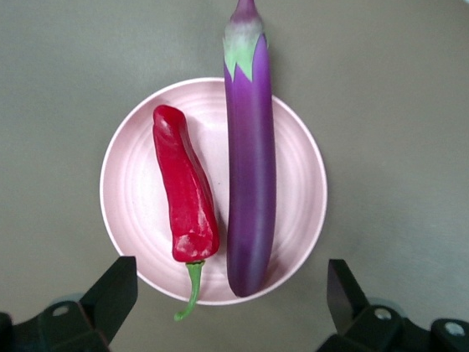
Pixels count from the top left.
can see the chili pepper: Yes.
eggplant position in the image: (250, 175)
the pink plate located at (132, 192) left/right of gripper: left
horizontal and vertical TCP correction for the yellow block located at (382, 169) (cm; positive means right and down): Can't see any yellow block.
